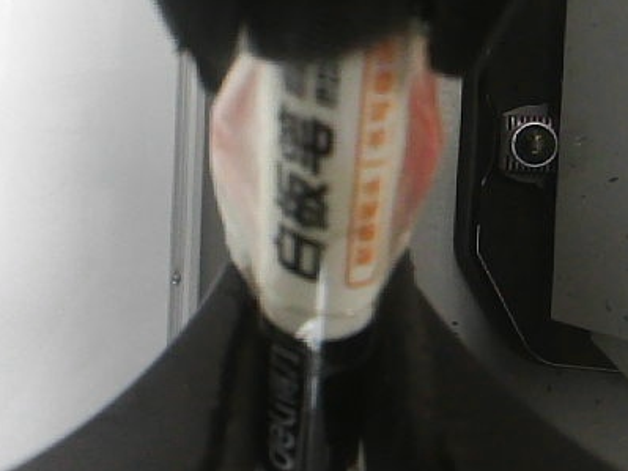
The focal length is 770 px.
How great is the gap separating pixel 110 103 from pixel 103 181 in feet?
0.11

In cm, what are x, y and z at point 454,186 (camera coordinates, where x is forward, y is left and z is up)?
(102.7, -18.7, 6.5)

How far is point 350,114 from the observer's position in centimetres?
8.1

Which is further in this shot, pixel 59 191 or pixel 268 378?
pixel 59 191

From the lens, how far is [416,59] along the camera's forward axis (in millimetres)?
79

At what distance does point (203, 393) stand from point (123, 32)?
0.28 m

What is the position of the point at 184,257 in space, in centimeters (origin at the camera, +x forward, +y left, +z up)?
(38.3, 6.3, -1.1)

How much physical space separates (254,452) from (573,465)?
47 millimetres

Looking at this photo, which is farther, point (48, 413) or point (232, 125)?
point (48, 413)

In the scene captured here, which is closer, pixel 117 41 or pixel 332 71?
pixel 332 71

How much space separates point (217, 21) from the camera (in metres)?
0.07

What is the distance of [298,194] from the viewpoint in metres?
0.09

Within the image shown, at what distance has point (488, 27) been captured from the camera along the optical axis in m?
0.07

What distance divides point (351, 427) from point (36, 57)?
24.7cm

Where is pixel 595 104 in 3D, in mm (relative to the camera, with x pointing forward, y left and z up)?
(743, -274, 127)

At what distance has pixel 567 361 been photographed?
2.981 ft

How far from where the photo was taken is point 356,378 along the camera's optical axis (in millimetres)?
103

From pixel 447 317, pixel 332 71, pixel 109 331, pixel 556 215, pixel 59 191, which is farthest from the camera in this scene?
pixel 447 317

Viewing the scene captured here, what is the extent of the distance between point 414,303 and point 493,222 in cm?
84.3

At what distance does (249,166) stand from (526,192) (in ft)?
2.73

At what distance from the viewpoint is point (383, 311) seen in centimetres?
10.2

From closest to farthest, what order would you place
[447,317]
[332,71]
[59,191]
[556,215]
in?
[332,71] < [59,191] < [556,215] < [447,317]

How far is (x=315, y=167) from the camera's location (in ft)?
0.28
